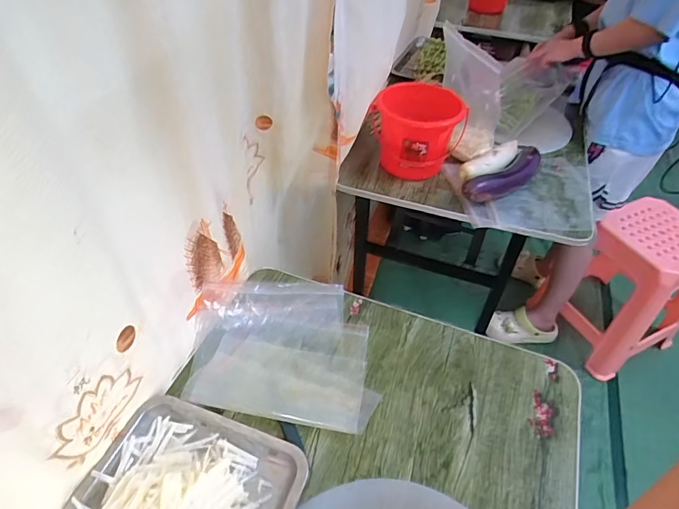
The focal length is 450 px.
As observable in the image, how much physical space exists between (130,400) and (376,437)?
13.59 inches

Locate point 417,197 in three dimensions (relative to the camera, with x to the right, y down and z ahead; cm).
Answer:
(18.0, -13.3, 103.6)

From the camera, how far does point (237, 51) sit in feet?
2.32

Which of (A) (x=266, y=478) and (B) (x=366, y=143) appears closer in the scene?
(A) (x=266, y=478)

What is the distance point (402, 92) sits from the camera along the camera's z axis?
1018mm

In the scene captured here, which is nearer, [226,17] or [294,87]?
[226,17]

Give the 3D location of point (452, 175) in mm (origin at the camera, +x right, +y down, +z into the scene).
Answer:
(273, -191, 1080)

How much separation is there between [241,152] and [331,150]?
22.4cm

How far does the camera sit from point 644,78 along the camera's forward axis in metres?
1.11

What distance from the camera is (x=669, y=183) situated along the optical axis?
1.24 meters

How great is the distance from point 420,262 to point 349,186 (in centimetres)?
31.7

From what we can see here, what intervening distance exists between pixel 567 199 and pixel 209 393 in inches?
35.47

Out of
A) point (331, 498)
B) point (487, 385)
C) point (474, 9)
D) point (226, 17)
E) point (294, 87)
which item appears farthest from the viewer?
point (474, 9)

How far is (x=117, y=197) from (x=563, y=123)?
4.055ft

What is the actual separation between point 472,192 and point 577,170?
14.92 inches

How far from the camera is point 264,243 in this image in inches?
44.66

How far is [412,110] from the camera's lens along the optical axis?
1.02m

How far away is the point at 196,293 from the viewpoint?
715mm

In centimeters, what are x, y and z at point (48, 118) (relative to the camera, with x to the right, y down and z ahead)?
(-25.5, -11.9, 39.3)

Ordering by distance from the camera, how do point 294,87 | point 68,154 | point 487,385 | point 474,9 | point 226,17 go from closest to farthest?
point 68,154 → point 226,17 → point 487,385 → point 294,87 → point 474,9

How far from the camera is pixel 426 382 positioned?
71.5 cm

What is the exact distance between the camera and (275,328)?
2.501 ft

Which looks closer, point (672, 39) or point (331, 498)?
point (331, 498)
